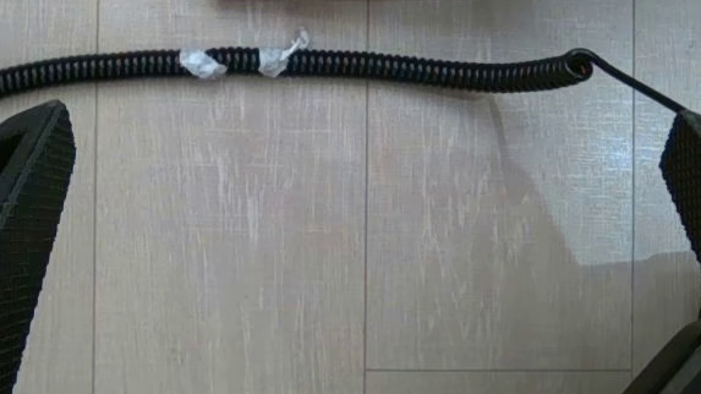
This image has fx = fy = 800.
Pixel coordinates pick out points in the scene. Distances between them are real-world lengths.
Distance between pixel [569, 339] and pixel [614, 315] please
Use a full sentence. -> The direct distance between pixel [569, 339] and pixel [614, 315] works out to 4.0 centimetres.
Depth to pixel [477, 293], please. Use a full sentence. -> Pixel [477, 293] is at a depth of 62.2 centimetres.
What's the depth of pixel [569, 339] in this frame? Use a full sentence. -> Looking through the camera, pixel [569, 339] is about 62.6 centimetres away.
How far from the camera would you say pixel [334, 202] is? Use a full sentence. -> The distance between the lens and pixel [334, 202] is 61.3 centimetres.
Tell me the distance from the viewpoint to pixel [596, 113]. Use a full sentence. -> In this image, the depth of pixel [596, 113] is roughly 62.3 centimetres.
